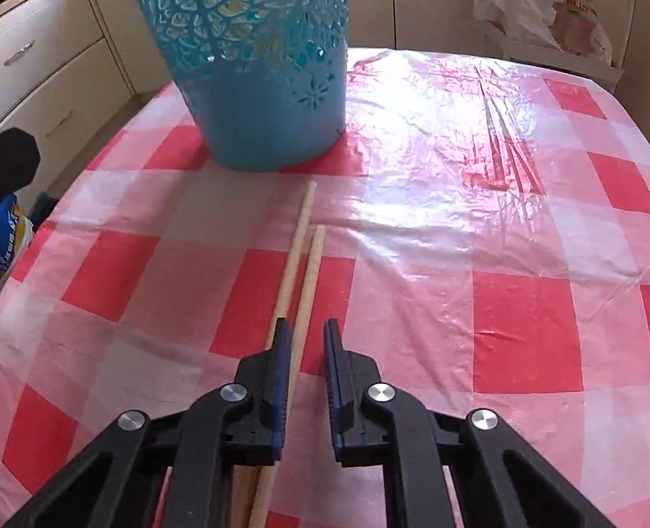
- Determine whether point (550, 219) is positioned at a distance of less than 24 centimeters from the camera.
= yes
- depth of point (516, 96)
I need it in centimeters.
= 22
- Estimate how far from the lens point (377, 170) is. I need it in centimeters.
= 19
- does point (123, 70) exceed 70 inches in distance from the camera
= no
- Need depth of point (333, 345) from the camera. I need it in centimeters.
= 11
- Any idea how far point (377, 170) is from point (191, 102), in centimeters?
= 12
